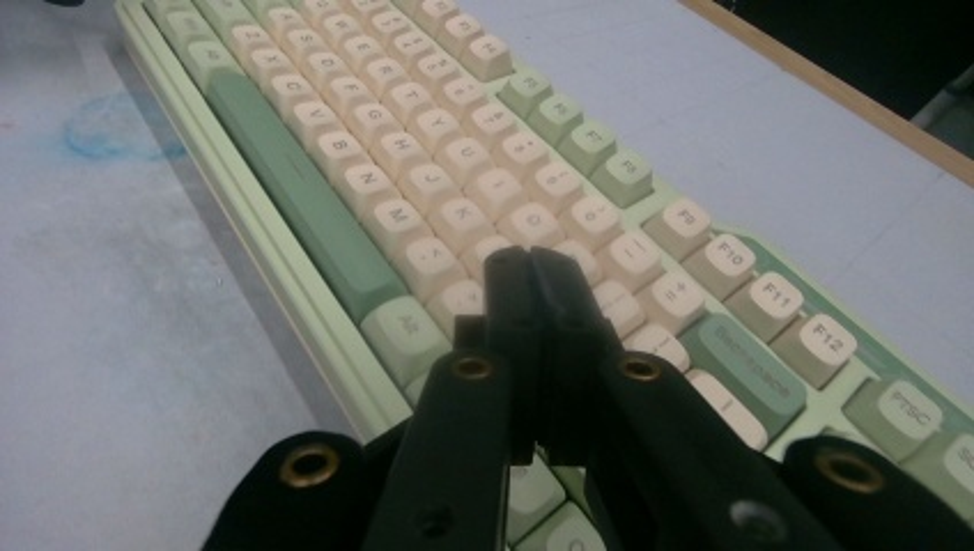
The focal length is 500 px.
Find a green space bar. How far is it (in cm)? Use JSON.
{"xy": [364, 281], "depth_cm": 14.3}
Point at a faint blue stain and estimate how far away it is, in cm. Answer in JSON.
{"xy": [106, 129], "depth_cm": 19.7}
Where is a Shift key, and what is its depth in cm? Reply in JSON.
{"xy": [729, 352], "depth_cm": 14.5}
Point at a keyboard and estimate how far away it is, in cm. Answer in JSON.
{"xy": [396, 152], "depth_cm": 17.6}
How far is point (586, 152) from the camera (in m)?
0.188
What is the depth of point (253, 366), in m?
0.150
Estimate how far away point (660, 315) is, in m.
0.153
